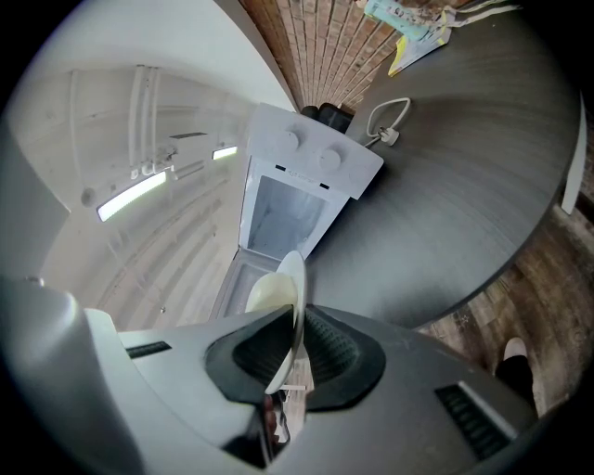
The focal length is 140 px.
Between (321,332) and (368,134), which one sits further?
(368,134)

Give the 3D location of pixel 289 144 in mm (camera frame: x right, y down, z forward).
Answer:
(-17, -152, 207)

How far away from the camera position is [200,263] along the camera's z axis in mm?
4340

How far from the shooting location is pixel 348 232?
306 millimetres

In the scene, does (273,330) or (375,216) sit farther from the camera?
(375,216)

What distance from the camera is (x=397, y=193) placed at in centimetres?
19.3

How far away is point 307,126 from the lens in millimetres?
194

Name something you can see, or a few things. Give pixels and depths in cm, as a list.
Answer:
- plate (294, 298): 11.7 cm

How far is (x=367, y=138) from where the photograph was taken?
1.161 feet

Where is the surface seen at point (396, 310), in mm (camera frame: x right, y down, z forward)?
(113, 86, 133)

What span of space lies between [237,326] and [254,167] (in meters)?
0.304

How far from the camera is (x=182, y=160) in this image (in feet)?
5.948

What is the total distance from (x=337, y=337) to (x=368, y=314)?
5.43 inches

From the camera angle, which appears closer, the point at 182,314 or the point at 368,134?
the point at 368,134

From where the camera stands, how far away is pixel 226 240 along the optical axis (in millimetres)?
4895

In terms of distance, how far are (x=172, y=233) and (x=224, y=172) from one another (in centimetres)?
266.8

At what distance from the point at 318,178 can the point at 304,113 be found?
1351 mm

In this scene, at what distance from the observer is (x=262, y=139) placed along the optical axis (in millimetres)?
215
